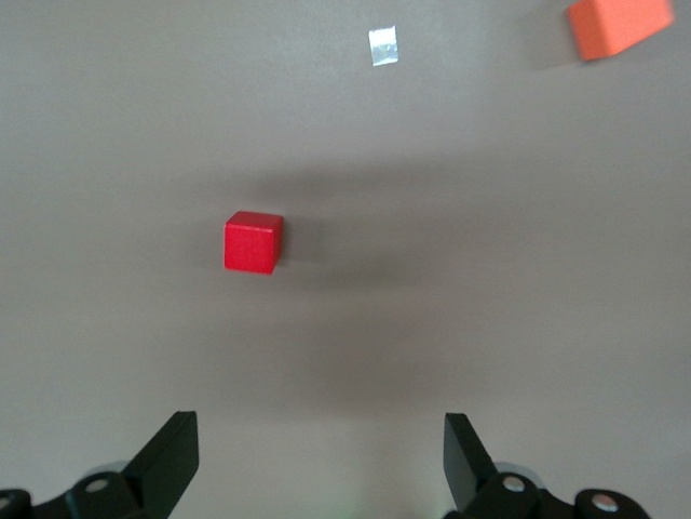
From this vantage point, how far off is the orange-red cube at (618,24)? Give it in centimeters.
Its depth is about 34 cm.
Between point (531,200) and point (41,461), how much farther out is the latter? Give it in centimeters.
by 14 cm
what is distance of the red block at (255,241) to the camera
Give it in centimeters.
41 cm from the camera.
How far into the scene is point (545,264), counting from the camera? Give it in centimeters.
It's about 46 cm away.
Along the viewing direction, how far away is point (257,128)? Give it in centimeters.
I'd estimate 41 cm.
Is the separation between point (537,114) and the camera under 30 cm? (yes/no)
no
Depth of point (75,31) from the viewer? Give it in centimeters.
The camera is 38 cm from point (75,31).
Please report the distance between the lens and point (157,214). Give it in centimeters.
Roughly 45 cm from the viewpoint.
